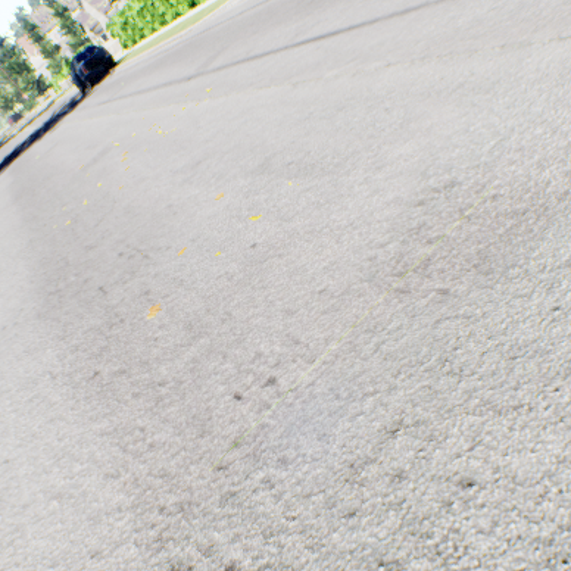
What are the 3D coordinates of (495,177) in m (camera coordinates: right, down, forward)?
(0.91, -0.46, 2.24)

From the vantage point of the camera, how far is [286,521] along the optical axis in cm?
146

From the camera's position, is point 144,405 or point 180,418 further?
point 144,405

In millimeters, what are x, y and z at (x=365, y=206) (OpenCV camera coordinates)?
(412, -404, 2608)

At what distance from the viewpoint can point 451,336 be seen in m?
1.70

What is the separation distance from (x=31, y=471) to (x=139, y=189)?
3.67m

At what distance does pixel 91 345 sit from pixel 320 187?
1.84 m

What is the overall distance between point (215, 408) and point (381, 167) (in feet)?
5.50

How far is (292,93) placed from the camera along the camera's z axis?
15.7ft

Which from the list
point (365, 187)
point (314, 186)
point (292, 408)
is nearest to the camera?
point (292, 408)

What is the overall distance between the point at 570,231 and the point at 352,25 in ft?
14.4

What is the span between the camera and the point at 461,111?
111 inches

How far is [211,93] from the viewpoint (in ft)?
23.0

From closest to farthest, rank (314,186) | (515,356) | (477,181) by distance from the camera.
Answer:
(515,356) → (477,181) → (314,186)

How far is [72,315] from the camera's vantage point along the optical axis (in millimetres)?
3693

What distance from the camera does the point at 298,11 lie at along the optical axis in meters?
7.72

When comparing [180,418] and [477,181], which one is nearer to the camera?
[180,418]

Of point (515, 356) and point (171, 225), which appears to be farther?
point (171, 225)

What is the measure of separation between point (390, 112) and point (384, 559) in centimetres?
279

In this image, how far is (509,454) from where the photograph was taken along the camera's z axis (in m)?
1.30

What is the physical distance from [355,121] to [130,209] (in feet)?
8.65

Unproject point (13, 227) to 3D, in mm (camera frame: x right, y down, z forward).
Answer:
(-5011, -1045, 8367)

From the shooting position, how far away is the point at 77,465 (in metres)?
2.25
